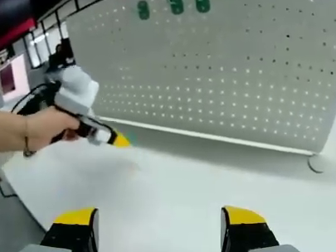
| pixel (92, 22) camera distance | 38 centimetres |
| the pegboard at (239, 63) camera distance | 30 centimetres |
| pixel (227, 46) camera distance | 29 centimetres |
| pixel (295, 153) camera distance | 34 centimetres |
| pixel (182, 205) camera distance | 29 centimetres |
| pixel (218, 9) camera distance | 26 centimetres |
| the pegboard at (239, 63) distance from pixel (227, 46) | 4 centimetres |
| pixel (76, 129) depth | 28 centimetres |
